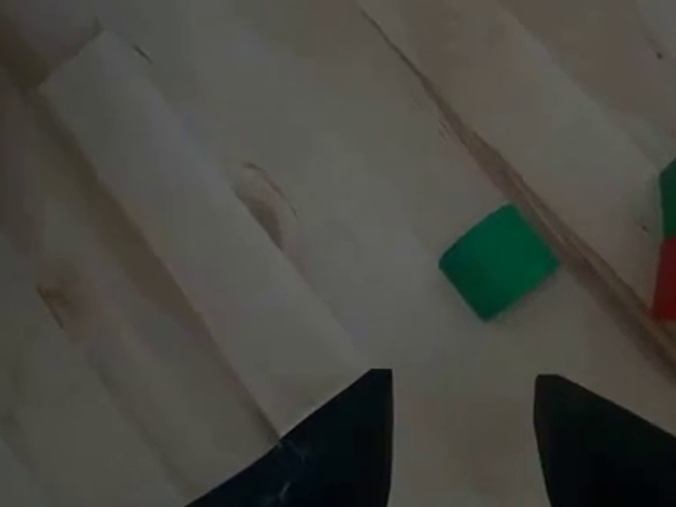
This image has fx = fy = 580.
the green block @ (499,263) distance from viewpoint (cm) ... 21.5
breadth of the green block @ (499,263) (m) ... 0.036
